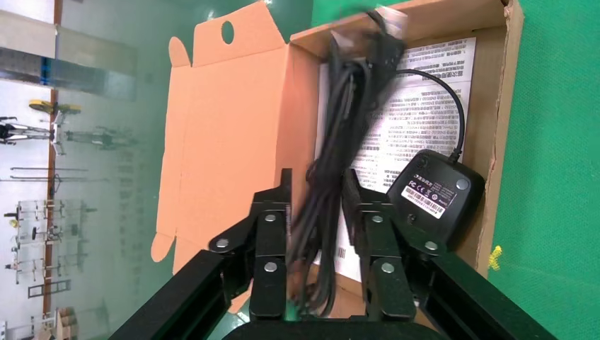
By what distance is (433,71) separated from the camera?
229 mm

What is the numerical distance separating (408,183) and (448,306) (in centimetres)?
13.0

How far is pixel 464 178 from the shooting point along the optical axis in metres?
0.191

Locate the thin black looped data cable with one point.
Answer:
[339,134]

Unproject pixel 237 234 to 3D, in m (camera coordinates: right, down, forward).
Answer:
(-0.023, 0.022, 0.112)

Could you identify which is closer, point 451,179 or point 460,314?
point 460,314

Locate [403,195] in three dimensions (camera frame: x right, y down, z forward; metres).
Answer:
(0.072, 0.016, 0.216)

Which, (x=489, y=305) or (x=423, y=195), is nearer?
(x=489, y=305)

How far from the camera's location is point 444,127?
0.729ft

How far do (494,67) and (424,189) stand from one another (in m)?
0.092

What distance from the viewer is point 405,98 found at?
0.798ft

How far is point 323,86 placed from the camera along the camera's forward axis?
297mm

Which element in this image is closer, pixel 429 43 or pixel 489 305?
pixel 489 305

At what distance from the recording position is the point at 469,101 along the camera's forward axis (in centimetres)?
21.1

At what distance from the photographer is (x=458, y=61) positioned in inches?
8.53

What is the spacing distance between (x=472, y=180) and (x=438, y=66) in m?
0.091

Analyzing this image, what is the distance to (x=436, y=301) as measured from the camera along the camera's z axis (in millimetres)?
98

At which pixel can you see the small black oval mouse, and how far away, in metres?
[436,187], 0.201 metres
